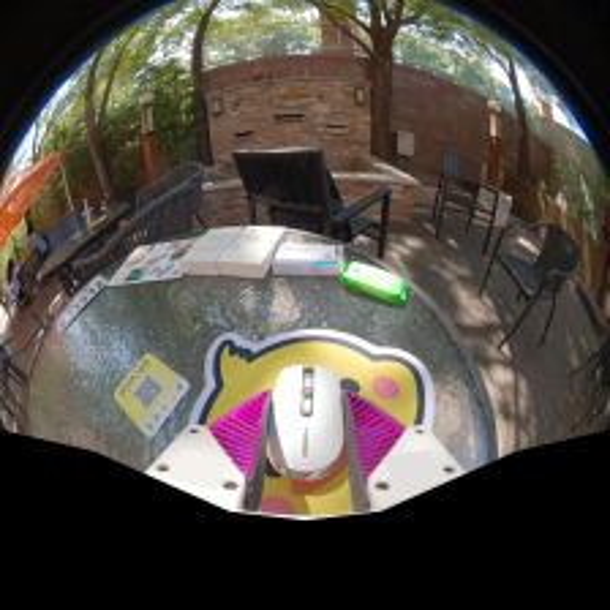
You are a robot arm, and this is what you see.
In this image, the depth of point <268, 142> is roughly 10.3 feet.
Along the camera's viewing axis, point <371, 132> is 9.8 feet out.
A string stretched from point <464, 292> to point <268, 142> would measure 11.4 feet.
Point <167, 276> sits 1.2 feet from the camera.
